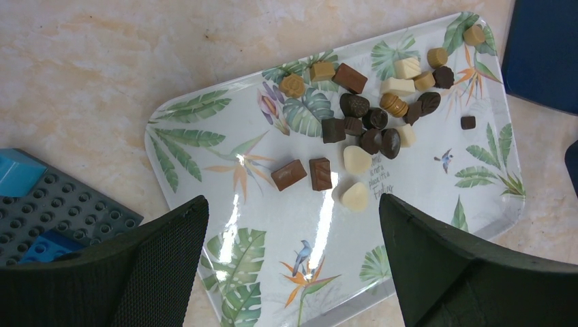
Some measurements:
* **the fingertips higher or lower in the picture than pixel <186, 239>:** higher
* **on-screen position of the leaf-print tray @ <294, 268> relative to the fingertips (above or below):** below
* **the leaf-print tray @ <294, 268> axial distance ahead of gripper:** 4.7 centimeters
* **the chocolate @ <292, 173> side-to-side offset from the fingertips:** 0.2 centimeters to the left
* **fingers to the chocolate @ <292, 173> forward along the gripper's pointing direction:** 11.5 centimeters
